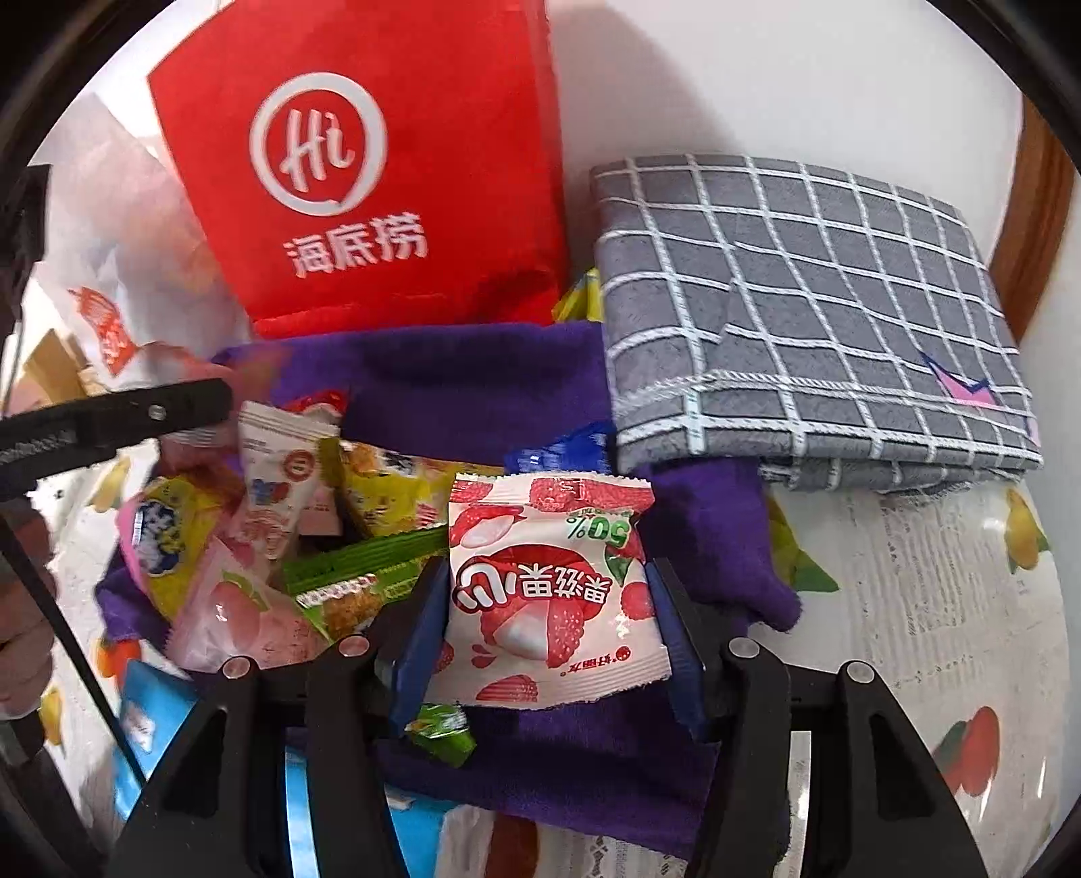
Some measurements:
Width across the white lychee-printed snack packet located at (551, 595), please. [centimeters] 5.2 cm
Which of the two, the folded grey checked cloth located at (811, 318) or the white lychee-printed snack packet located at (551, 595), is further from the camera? The folded grey checked cloth
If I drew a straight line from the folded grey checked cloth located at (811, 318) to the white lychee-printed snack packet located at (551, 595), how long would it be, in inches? 7.2 in
